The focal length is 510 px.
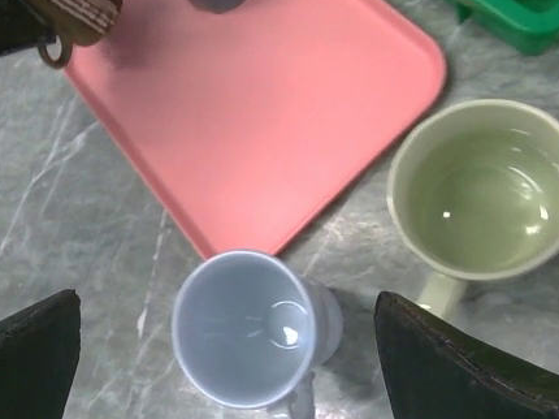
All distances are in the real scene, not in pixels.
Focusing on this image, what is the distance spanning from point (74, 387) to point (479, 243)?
0.344m

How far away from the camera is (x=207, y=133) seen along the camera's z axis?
1.364 ft

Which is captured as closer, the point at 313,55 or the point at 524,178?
the point at 524,178

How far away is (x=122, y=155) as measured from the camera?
0.448m

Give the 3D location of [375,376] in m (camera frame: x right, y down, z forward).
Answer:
(0.063, 0.110, 0.335)

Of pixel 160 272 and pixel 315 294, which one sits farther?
pixel 160 272

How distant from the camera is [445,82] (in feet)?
1.165

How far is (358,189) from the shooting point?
364 millimetres

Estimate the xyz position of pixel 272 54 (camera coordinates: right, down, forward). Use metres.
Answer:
(-0.006, -0.121, 0.406)

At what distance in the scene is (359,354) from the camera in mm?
341

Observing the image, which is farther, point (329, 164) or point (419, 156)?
point (329, 164)

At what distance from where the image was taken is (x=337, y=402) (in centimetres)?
34.1

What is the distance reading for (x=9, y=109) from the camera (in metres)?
0.514

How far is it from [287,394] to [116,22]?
0.379 metres

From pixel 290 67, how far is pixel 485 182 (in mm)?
167

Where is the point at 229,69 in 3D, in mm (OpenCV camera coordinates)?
(-41, -113, 419)

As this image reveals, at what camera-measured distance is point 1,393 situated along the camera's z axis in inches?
3.78

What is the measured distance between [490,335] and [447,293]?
0.272ft

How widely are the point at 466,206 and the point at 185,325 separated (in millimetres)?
189

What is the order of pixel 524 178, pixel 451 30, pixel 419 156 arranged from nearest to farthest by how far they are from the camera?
pixel 419 156, pixel 524 178, pixel 451 30

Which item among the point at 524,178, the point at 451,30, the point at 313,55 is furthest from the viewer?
the point at 313,55

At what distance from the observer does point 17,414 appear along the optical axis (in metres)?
0.103

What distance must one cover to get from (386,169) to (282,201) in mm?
77
